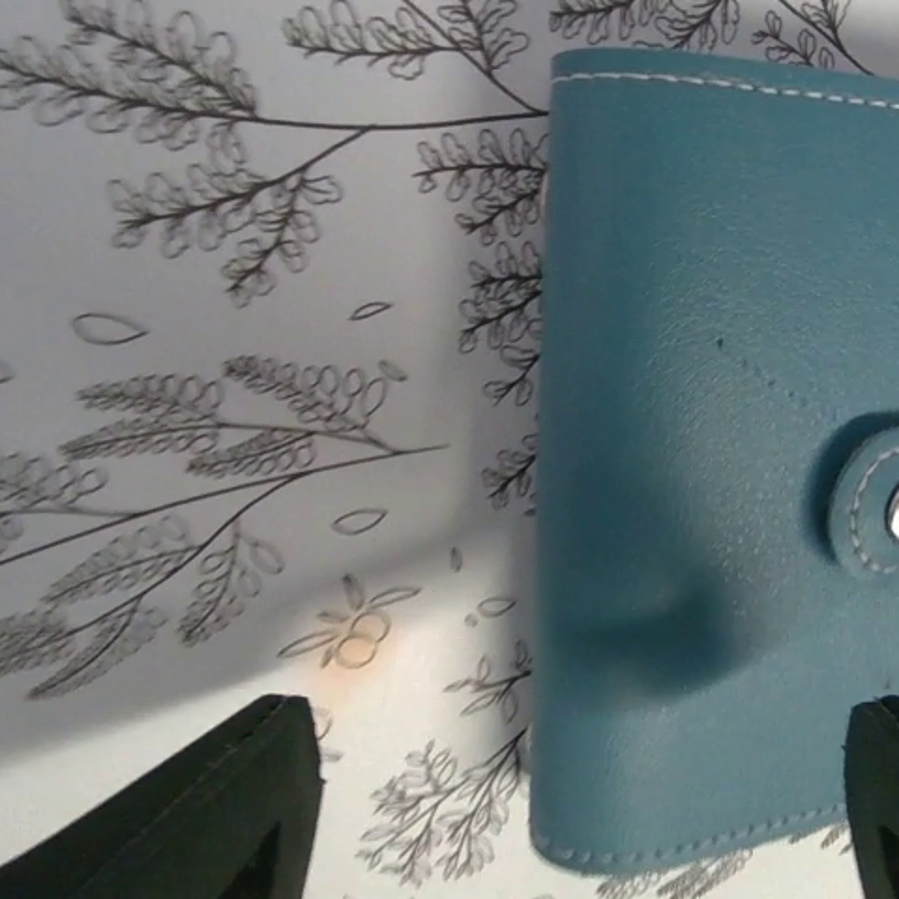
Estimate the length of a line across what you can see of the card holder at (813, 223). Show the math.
Physical span ≈ 10.4 cm
Edge pixels: (790, 832), (823, 72)
Span in the image = √((823 - 790)² + (832 - 72)²) = 761 px
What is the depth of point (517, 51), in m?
0.10
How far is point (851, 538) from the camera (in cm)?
10.6
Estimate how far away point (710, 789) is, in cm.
11.2
